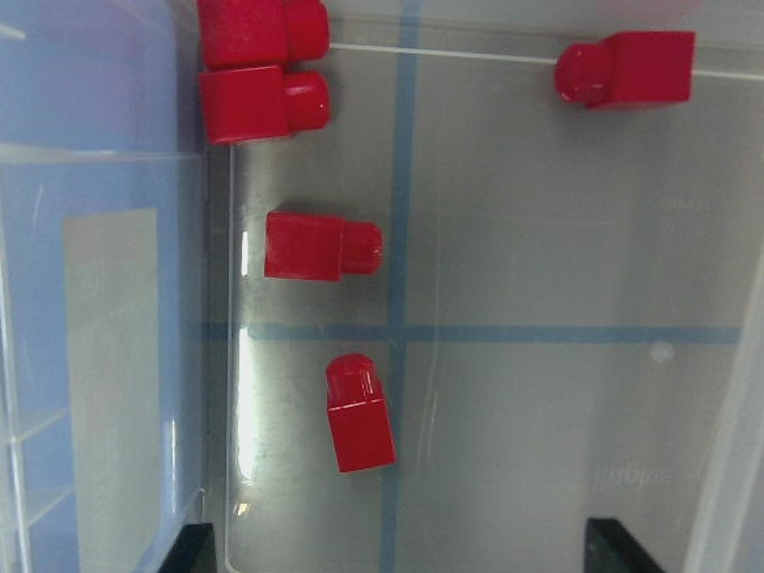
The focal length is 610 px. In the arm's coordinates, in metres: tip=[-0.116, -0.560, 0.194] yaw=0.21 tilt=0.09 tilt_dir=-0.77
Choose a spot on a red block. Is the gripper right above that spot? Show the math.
Red block: at (359, 417)
Going straight down, the gripper lands at: (359, 370)
Gap right in the picture ≈ -0.001 m
Gap up in the picture ≈ -0.023 m
Picture right, in the arm's axes = (cos(yaw), sin(yaw)) = (cos(0.21), sin(0.21)) = (0.978, 0.208)
Picture up, in the arm's axes = (-sin(yaw), cos(yaw)) = (-0.208, 0.978)
Move = gap right × picture right + gap up × picture up = -0.001 × (0.978, 0.208) + (-0.023) × (-0.208, 0.978) = (0.004, -0.023) m
Goal = tip + move = (-0.116, -0.560) + (0.004, -0.023) = (-0.112, -0.583) m
Distance to move = √(0.004² + (-0.023)²) = 0.023 m
Lined up (within 0.02 m)? 0.023 ≥ 0.02, so no
